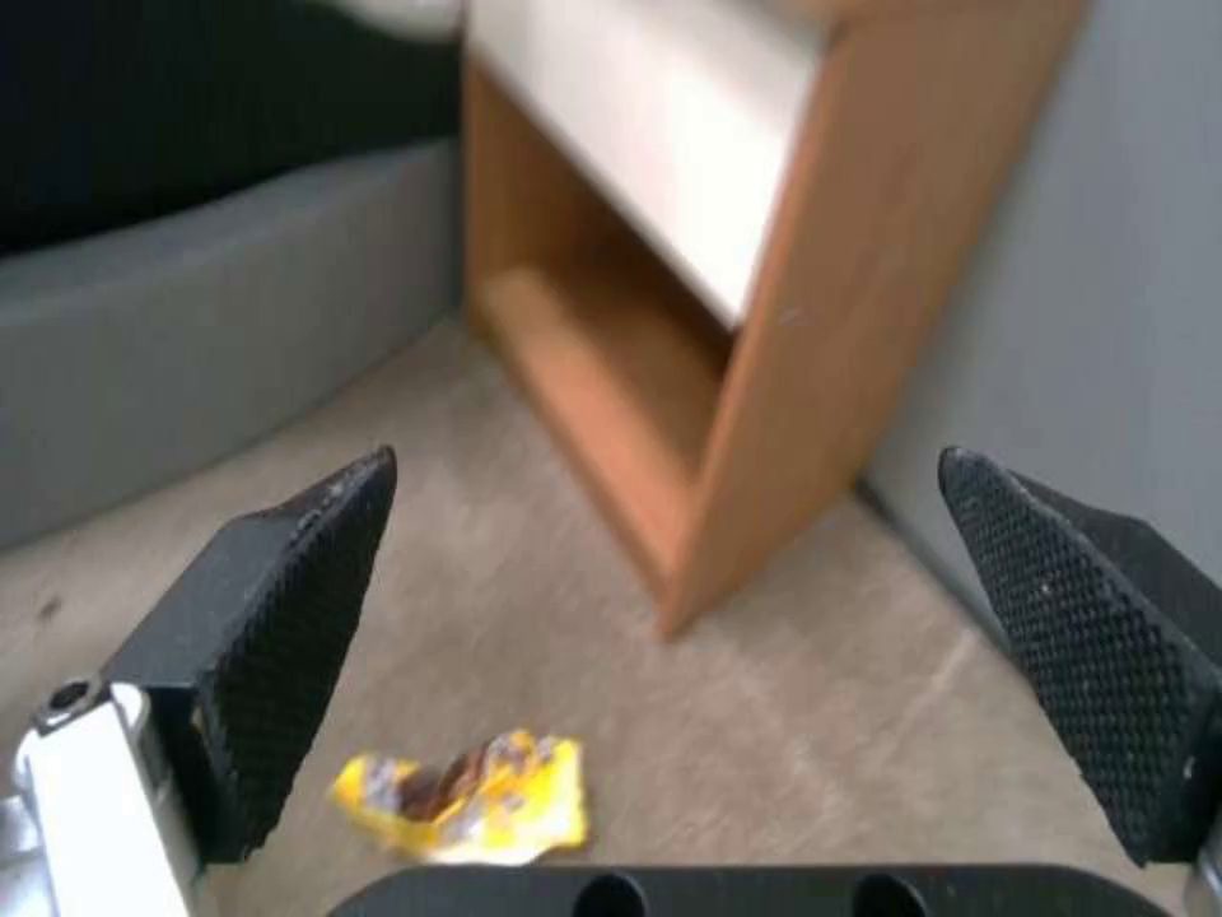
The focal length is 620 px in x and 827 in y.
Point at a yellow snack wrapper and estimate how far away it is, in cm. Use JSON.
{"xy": [507, 804], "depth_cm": 48.4}
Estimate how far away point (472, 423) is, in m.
0.705
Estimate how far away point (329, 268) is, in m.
0.607
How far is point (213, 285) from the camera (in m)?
0.527
